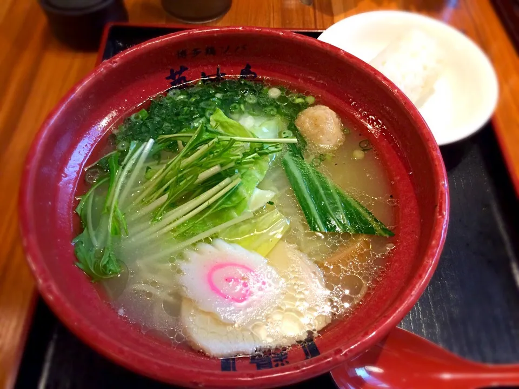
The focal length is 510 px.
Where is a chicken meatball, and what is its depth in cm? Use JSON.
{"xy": [320, 128], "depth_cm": 25.6}
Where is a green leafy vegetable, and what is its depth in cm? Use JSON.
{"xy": [328, 201], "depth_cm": 24.4}
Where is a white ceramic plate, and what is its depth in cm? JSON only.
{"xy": [454, 82], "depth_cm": 31.6}
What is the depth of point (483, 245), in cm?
25.9
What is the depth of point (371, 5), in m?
0.382
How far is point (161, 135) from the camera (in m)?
0.255
